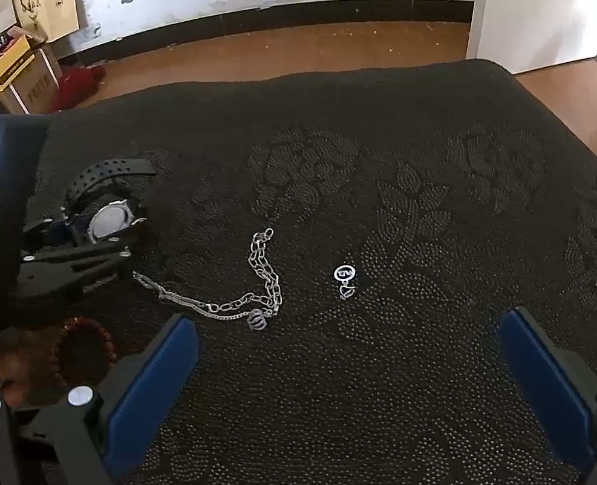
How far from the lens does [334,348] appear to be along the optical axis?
21.1 cm

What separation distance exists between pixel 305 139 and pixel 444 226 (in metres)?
0.14

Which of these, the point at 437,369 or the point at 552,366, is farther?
the point at 437,369

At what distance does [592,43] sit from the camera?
3.214 ft

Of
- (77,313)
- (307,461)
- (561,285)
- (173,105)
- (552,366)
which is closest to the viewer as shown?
(552,366)

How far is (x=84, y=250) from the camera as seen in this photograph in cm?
19.9

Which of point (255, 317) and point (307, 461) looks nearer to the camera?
point (307, 461)

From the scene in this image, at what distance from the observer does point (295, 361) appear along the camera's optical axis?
0.690 feet

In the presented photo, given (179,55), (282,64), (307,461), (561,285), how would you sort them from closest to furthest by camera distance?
1. (307,461)
2. (561,285)
3. (282,64)
4. (179,55)

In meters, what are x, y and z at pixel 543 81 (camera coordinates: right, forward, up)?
(0.841, 0.993, 0.554)

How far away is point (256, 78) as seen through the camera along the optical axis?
1174 millimetres

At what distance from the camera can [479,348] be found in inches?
7.64

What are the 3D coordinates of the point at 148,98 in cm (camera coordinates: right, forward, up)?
(-18.4, 39.3, 16.5)

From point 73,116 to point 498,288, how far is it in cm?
51.3

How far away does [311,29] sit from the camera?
1329 millimetres

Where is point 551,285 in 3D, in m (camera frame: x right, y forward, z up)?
(0.166, 0.204, -0.032)

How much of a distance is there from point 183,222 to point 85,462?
0.24 meters

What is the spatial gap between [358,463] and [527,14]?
1221 mm

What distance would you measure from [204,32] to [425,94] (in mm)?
1414

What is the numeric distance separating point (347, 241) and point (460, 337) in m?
0.10

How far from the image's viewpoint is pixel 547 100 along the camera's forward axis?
3.087 feet

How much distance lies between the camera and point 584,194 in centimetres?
23.6

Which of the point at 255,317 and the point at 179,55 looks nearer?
the point at 255,317
